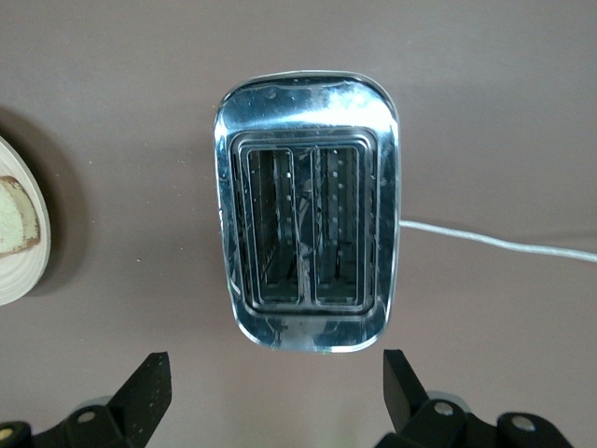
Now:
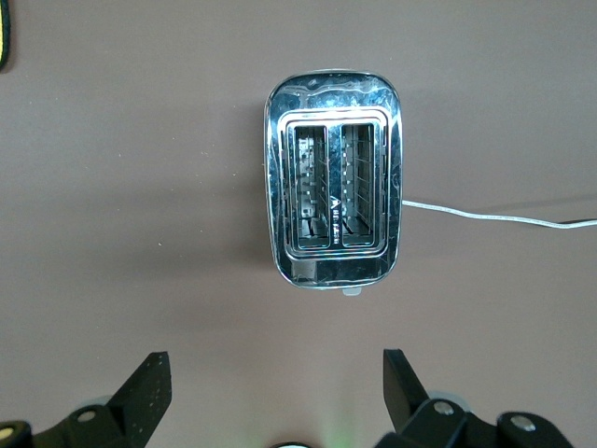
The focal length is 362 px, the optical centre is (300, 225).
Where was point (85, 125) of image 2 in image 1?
[52, 128]
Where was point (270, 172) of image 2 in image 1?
[221, 207]
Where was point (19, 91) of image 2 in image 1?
out of view
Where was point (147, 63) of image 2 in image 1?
[113, 55]
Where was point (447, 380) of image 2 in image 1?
hidden
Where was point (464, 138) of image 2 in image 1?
[506, 147]
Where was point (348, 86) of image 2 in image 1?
[320, 96]
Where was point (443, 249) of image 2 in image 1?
[470, 284]
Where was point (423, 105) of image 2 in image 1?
[452, 104]
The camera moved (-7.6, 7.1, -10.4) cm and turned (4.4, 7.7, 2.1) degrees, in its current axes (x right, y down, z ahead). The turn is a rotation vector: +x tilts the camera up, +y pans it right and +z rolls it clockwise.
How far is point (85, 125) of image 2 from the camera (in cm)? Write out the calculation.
Match in image 1: (52, 128)
Lens distortion: small
Without the rotation = (52, 128) rotated by (-4.4, -7.7, -2.1) degrees = (-25, 159)
Parallax in x = -25 − 85 = -110 px
Pixels from centre = -25 − 300 = -325 px
Depth = (focal length × move right − pixels from centre × move ahead) / parallax = (362 × (-7.6) − (-325) × (-10.4)) / (-110) = (-2751.2 − 3380) / (-110) = -6131.2 / (-110) = 55.7 cm
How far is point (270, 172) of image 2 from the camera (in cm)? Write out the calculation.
Match in image 1: (221, 207)
Lens distortion: small
Without the rotation = (221, 207) rotated by (-4.4, -7.7, -2.1) degrees = (168, 239)
Parallax in x = 168 − 270 = -102 px
Pixels from centre = 168 − 300 = -132 px
Depth = (focal length × move right − pixels from centre × move ahead) / parallax = (362 × (-7.6) − (-132) × (-10.4)) / (-102) = (-2751.2 − 1372.8) / (-102) = -4124 / (-102) = 40.4 cm
